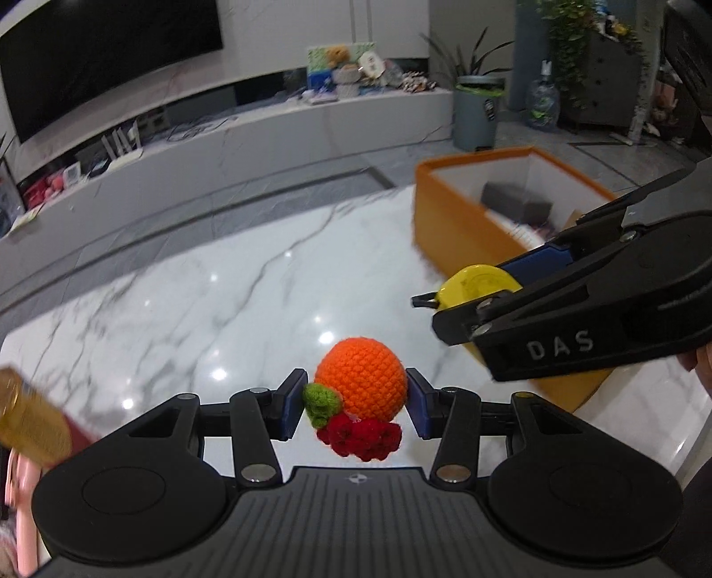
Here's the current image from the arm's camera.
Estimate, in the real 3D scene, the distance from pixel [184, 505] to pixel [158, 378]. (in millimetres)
324

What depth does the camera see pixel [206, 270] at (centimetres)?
42.4

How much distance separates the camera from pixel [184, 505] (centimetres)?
4.6

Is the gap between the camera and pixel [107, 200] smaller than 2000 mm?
yes

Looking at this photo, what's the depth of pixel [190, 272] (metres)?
0.425

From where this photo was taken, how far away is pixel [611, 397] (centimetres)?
25.7

